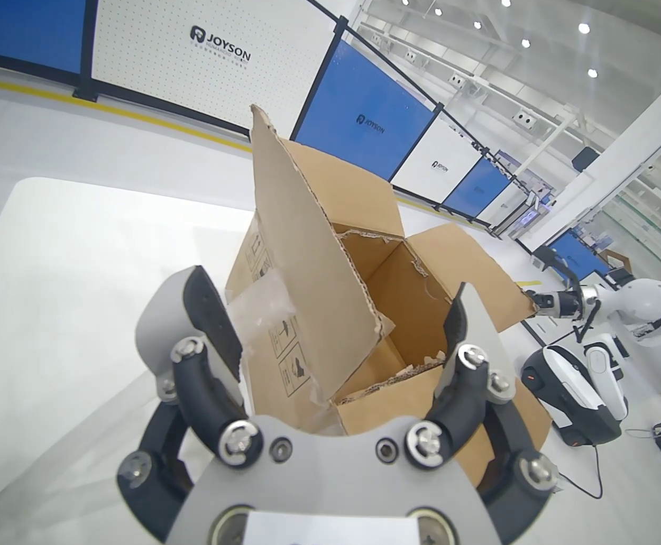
1. Estimate the distance from the camera to the point at (92, 260). (Unit: m)
0.32 m.
2. Estimate the distance from the camera to the point at (489, 349). (Unit: m)
0.09 m.
3. Estimate the distance from the camera to the point at (267, 17). (Unit: m)
1.61 m.
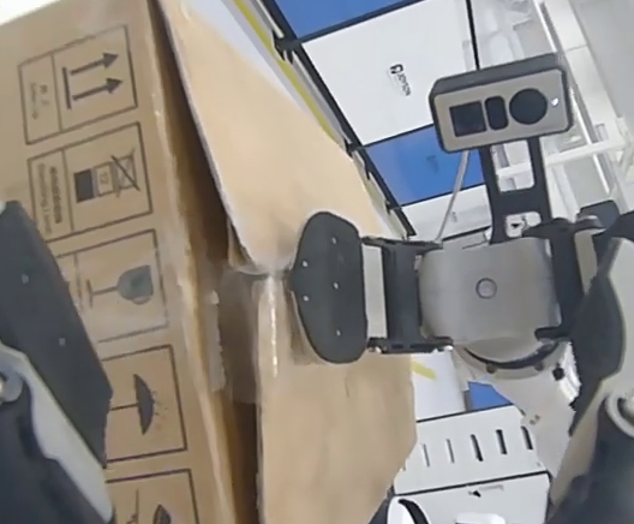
4. Estimate the distance from the camera to the point at (305, 268). (Unit: m)
0.21 m.
5. Estimate the distance from the camera to the point at (310, 39). (Unit: m)
3.19 m.
6. Estimate the distance from the camera to the point at (380, 16). (Unit: m)
3.08 m.
